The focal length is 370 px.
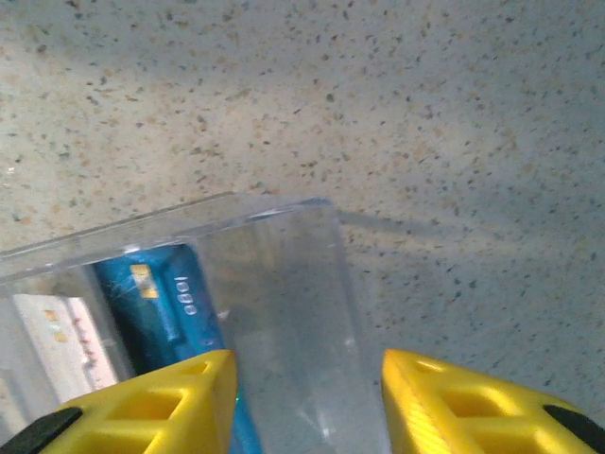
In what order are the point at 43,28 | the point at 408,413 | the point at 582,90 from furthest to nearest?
the point at 582,90, the point at 43,28, the point at 408,413

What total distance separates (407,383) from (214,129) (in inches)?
4.45

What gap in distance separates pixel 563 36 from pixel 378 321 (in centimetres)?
15.2

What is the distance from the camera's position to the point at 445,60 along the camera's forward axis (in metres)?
0.155

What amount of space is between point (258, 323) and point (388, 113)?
0.105 metres

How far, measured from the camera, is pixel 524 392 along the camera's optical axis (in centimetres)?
6.7

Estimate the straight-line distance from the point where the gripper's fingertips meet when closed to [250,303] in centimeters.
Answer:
6.9

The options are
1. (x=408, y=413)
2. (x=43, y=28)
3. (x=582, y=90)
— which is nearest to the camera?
(x=408, y=413)

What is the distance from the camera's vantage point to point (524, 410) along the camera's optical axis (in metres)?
0.061

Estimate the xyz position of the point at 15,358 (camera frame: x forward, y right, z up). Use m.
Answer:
(0.143, -0.112, -0.050)

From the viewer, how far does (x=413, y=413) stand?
6.9cm

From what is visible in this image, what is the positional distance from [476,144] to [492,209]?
3.2cm

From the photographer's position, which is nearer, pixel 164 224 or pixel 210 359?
pixel 210 359

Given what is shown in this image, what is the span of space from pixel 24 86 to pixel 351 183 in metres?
0.125

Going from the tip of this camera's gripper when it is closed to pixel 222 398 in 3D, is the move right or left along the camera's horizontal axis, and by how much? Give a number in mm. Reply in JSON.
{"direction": "left", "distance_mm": 19}

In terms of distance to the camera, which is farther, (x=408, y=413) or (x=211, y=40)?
(x=211, y=40)

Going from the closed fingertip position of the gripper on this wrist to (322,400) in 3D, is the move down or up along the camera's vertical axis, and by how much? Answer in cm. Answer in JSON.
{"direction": "down", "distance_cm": 4.5}

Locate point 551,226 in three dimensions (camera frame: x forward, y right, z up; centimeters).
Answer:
(18.0, 12.2, 0.2)

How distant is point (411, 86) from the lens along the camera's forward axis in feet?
0.506

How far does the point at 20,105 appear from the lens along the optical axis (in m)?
0.129

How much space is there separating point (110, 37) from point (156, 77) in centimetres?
2.0

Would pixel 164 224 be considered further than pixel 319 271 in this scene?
No

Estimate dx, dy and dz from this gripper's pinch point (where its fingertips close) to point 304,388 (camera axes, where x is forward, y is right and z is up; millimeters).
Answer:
(77, -1, -38)

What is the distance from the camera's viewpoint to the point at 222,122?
0.143 metres

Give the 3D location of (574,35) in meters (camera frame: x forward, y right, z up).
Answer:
(0.164, 0.121, 0.087)

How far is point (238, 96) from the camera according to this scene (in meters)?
0.142

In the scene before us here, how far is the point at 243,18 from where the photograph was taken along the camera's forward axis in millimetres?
138
